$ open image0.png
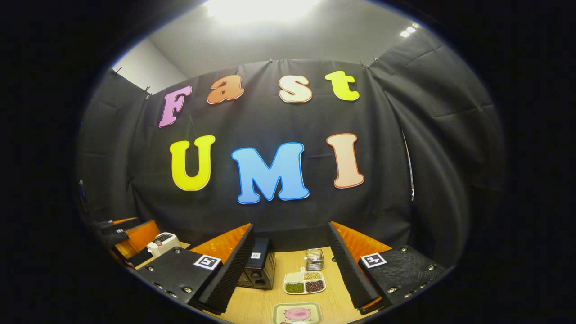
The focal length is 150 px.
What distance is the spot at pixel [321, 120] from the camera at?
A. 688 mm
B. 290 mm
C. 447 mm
A. 688 mm

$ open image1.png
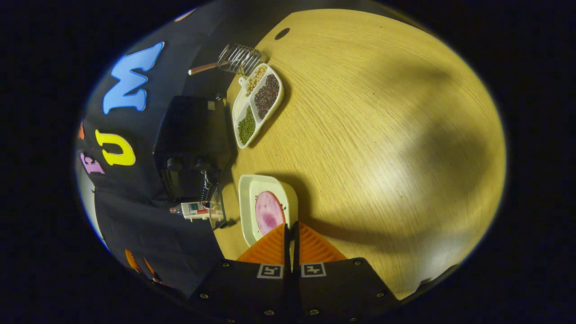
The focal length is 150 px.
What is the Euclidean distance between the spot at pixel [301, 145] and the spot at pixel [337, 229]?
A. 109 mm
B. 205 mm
A. 109 mm

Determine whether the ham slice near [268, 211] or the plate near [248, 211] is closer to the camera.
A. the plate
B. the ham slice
B. the ham slice

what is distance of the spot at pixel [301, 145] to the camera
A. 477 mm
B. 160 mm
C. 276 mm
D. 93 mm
B. 160 mm

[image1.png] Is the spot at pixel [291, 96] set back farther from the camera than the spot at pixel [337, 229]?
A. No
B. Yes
B. Yes

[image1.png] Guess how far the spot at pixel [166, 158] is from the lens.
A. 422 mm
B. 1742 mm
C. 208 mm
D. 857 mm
C. 208 mm

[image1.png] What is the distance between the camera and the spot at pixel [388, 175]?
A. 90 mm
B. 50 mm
A. 90 mm

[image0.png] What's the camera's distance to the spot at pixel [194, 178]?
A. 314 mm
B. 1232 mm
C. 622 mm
C. 622 mm

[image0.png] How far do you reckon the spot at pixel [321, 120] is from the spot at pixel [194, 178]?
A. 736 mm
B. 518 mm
A. 736 mm

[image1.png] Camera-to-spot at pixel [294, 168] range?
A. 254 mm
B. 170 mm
B. 170 mm

